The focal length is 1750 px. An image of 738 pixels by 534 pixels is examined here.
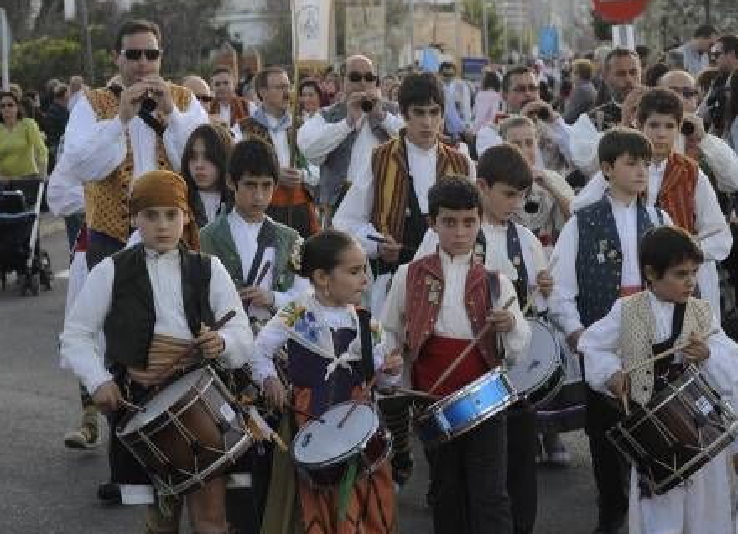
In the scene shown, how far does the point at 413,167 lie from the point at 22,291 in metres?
8.80

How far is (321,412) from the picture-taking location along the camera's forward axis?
6.19 metres

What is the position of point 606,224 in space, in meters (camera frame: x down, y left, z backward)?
(-0.18, -0.98, -7.24)

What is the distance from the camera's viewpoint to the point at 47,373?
11752mm

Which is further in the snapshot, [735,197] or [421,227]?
[735,197]

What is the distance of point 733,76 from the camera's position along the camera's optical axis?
36.9 ft

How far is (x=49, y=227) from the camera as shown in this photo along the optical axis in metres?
22.0

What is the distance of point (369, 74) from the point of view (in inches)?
374

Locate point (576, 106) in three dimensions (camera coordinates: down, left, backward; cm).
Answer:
(-128, -166, -1403)

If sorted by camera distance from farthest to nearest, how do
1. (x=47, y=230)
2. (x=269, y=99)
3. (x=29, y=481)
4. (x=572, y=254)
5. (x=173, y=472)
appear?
(x=47, y=230) → (x=269, y=99) → (x=29, y=481) → (x=572, y=254) → (x=173, y=472)

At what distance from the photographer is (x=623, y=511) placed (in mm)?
7300

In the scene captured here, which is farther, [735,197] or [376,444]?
[735,197]

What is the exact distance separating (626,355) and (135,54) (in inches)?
110

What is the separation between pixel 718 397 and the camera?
6.21 metres

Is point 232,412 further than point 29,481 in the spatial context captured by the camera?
No

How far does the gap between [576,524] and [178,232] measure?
7.97ft

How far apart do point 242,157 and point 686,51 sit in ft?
39.4

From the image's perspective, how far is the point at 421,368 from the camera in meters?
6.52

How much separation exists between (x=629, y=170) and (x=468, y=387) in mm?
1559

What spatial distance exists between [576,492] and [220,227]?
2277 millimetres

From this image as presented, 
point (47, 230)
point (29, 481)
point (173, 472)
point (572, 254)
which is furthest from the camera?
point (47, 230)

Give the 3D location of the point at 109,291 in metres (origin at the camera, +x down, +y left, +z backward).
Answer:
(0.09, 0.91, -6.18)

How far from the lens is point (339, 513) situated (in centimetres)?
609
